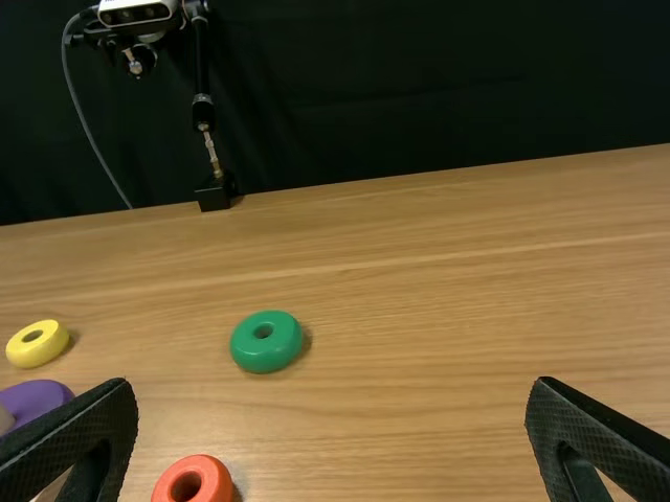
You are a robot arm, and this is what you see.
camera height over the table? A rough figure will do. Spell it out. Twenty-three centimetres.
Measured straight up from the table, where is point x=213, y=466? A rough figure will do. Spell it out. Two centimetres.
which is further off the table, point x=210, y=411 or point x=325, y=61 Point x=325, y=61.
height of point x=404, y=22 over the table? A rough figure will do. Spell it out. Twenty centimetres.
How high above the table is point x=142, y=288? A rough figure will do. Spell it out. Zero centimetres.
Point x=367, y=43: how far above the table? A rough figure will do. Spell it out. Eighteen centimetres.
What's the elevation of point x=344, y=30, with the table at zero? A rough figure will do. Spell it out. Twenty centimetres.
